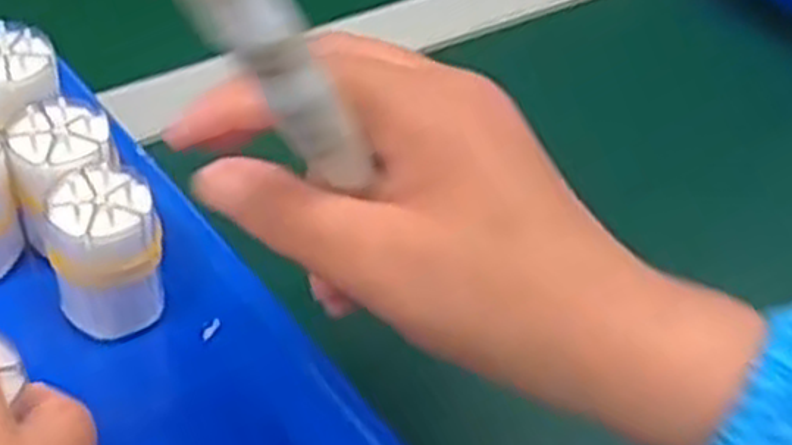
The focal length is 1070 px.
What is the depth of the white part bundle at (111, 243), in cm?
40.2
